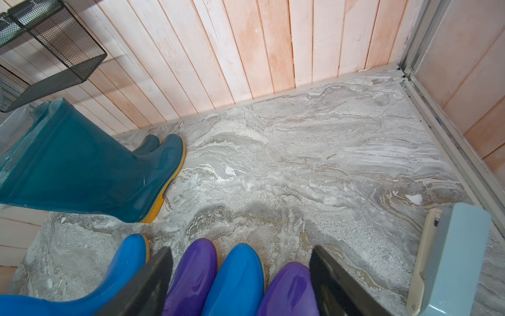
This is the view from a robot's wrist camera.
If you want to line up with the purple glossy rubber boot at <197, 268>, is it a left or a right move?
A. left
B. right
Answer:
A
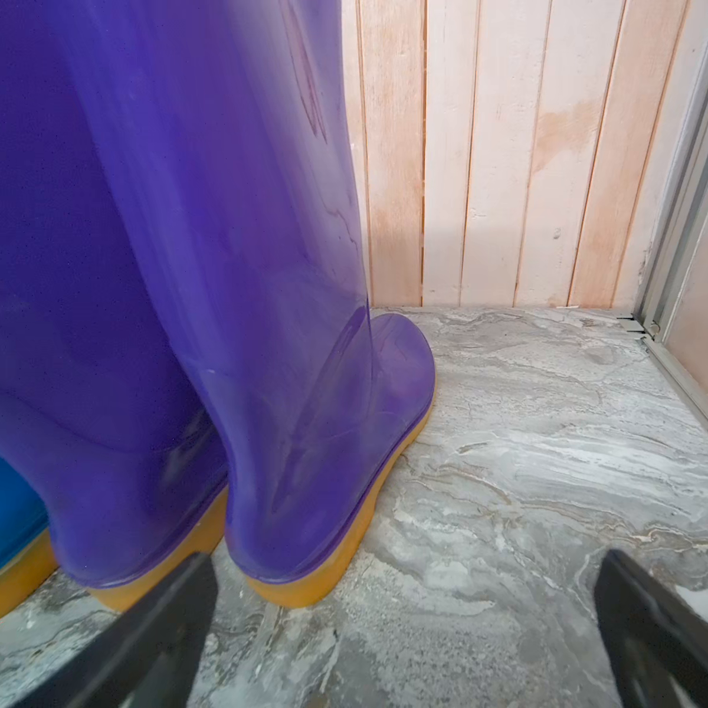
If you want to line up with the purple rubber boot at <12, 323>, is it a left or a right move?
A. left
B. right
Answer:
A
